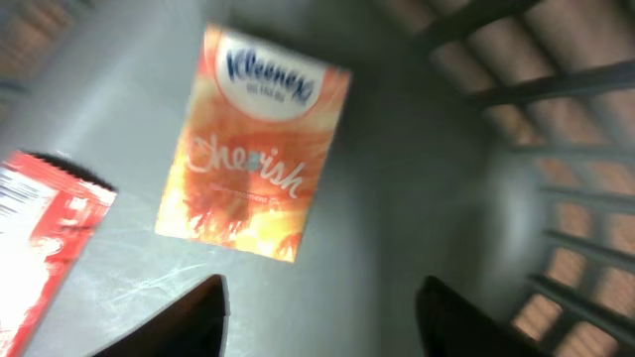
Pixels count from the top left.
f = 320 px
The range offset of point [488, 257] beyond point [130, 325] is 1 inch.
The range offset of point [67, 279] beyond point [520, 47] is 1 inch.
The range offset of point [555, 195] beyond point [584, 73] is 2 inches.
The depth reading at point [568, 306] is 6 inches.
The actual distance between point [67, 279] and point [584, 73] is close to 8 inches.
